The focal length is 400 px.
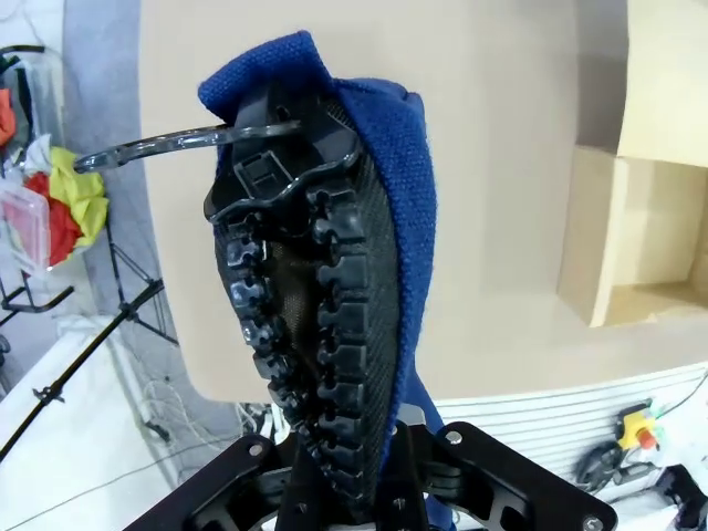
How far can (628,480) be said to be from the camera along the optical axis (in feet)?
2.597

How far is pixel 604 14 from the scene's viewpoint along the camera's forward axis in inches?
12.16

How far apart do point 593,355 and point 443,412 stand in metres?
0.305

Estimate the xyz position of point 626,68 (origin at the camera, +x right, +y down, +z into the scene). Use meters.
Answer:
(0.304, -0.227, 0.332)

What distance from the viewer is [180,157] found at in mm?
379

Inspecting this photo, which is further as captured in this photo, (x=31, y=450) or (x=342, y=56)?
(x=31, y=450)

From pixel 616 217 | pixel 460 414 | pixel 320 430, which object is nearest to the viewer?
pixel 320 430

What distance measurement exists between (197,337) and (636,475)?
1.112m

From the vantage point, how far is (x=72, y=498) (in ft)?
3.274

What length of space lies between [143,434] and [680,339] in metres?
1.917

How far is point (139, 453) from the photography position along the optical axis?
4.834 feet

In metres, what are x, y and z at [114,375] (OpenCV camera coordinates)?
(-1.025, 0.444, 1.467)

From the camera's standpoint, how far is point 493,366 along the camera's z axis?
0.488 metres

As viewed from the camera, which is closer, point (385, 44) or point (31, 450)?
point (385, 44)

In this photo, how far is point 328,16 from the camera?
0.325 meters

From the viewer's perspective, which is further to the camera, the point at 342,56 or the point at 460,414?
the point at 460,414

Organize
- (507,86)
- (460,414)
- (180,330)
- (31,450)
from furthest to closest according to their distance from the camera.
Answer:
(31,450), (460,414), (180,330), (507,86)

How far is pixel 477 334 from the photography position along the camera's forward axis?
46.8cm

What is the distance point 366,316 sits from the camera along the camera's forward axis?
2.93 inches

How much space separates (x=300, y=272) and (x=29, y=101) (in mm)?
1712

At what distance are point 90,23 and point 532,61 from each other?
1.521m

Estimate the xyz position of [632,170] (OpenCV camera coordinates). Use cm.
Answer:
(32.5, -11.8, 38.0)

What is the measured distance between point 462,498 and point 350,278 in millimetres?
73
